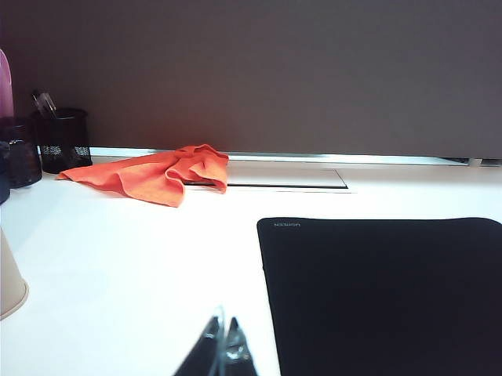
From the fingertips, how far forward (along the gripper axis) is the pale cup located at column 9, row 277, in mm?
180
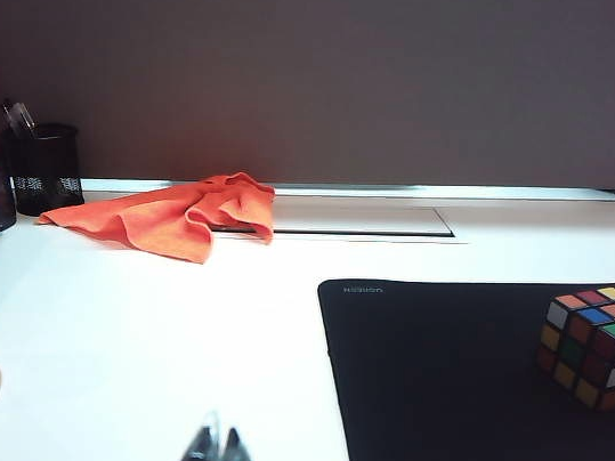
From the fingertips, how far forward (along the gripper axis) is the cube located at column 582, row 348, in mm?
205
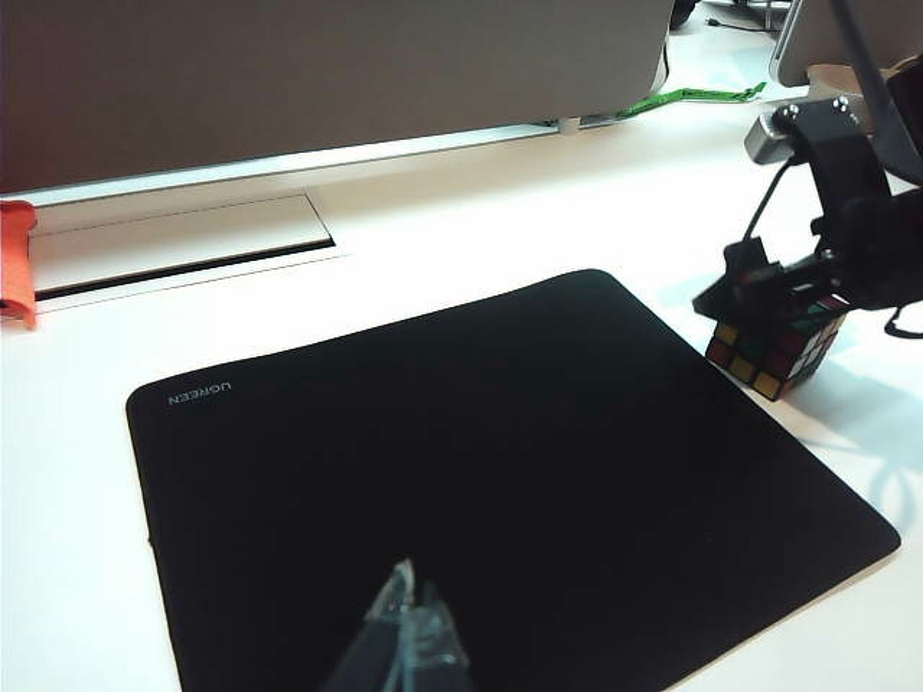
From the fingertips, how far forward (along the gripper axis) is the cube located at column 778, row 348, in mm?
303
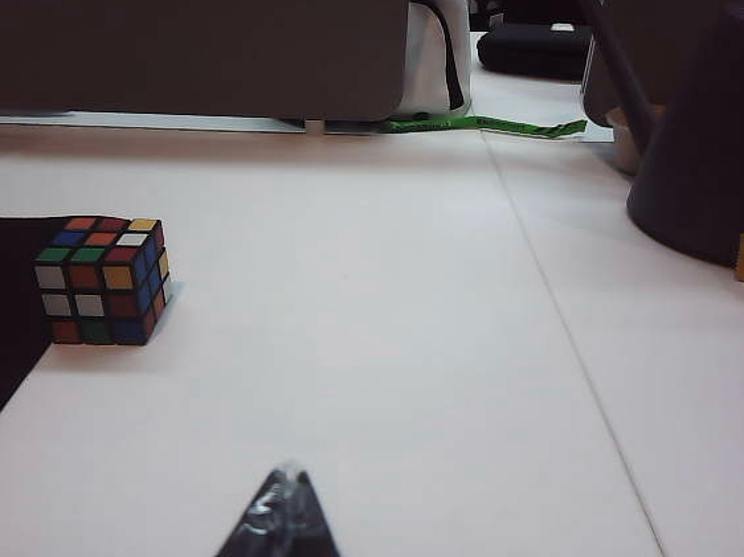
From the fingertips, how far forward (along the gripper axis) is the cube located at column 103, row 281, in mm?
217
